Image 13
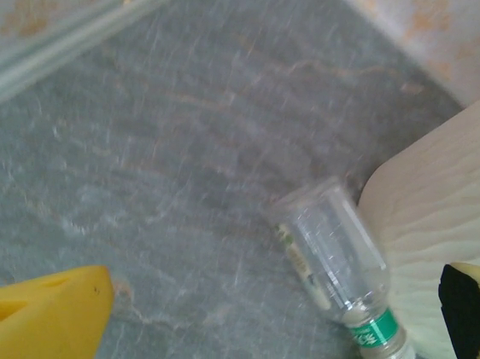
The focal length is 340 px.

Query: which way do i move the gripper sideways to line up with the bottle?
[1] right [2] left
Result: [1]
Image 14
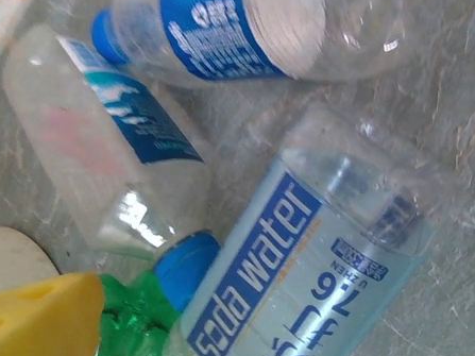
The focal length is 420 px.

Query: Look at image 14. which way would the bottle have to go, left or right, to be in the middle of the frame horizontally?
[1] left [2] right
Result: [1]
